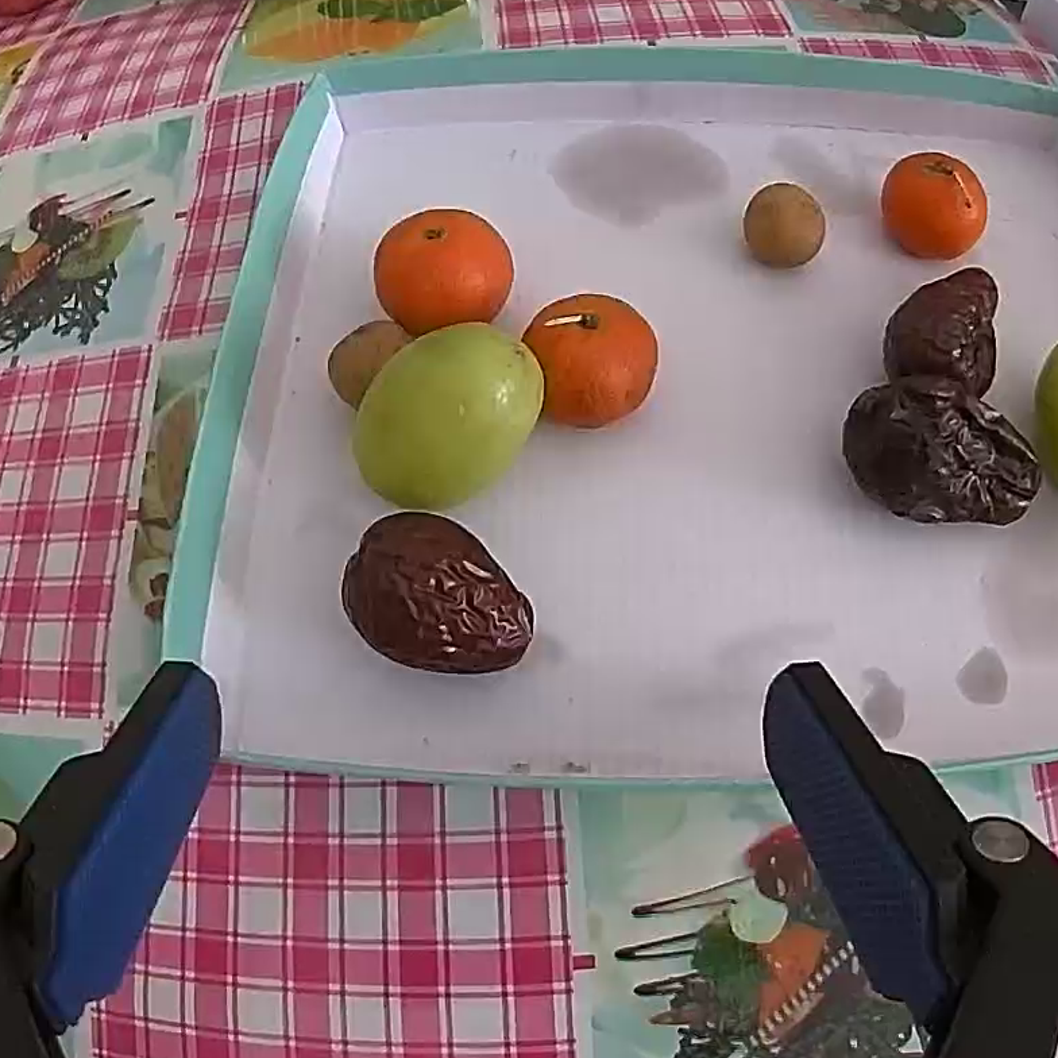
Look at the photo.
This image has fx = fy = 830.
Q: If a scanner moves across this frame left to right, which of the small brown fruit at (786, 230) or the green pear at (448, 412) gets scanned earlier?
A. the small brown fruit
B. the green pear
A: B
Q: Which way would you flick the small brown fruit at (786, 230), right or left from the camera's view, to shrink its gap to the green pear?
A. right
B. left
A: B
